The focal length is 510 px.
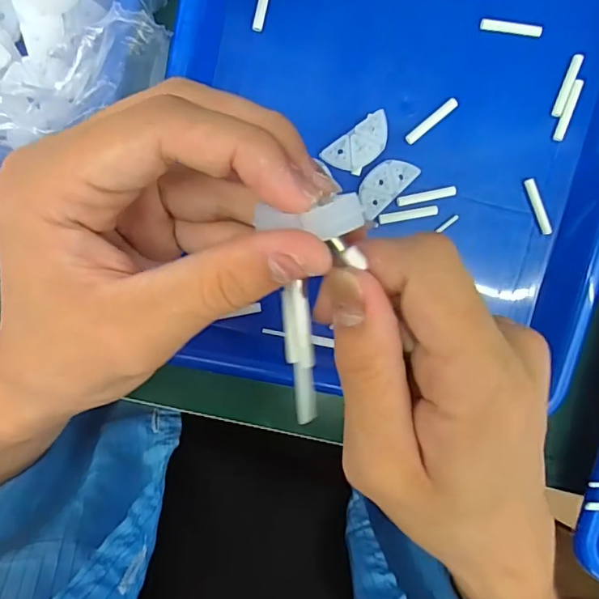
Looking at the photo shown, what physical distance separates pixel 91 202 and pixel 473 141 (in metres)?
0.22

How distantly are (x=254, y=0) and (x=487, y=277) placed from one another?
0.658 ft

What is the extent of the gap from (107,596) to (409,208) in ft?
0.76

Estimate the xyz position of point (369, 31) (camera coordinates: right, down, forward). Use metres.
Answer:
(0.038, -0.146, 0.277)

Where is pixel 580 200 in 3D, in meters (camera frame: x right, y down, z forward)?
(0.159, -0.056, 0.287)

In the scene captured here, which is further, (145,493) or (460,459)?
(145,493)

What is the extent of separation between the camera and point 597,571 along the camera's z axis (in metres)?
0.30

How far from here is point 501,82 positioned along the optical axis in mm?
283

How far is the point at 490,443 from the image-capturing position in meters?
0.14

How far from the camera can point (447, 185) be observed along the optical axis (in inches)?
11.35

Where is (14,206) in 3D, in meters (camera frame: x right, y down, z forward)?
(-0.079, -0.026, 0.141)

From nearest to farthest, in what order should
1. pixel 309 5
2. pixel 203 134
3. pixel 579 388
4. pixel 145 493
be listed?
1. pixel 203 134
2. pixel 145 493
3. pixel 309 5
4. pixel 579 388

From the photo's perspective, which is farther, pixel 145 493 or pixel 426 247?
pixel 145 493

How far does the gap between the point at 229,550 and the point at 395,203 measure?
198mm

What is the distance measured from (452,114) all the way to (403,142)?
31 mm

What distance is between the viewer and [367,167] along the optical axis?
28.2 centimetres

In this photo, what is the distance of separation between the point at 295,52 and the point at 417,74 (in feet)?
0.22

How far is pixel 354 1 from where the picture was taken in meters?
0.27

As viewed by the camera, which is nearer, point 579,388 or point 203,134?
point 203,134

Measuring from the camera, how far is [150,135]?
132mm

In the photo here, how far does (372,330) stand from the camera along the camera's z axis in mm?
146

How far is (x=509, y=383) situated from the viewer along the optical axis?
14.0 centimetres

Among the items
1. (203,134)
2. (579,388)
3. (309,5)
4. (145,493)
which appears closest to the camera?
(203,134)
